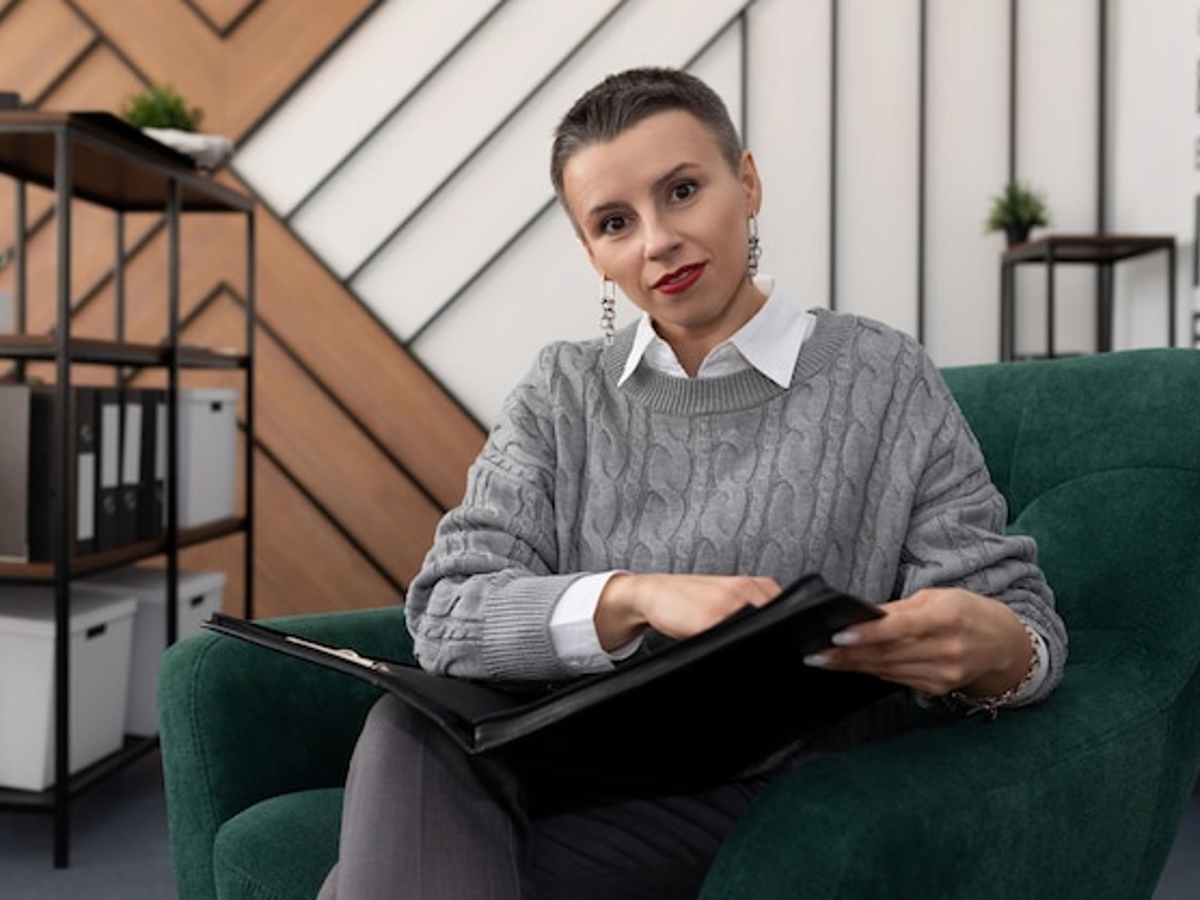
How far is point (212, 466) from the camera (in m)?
2.682
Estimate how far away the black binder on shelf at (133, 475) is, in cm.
237.9
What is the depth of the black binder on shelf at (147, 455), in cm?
246.7
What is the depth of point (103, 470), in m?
2.285
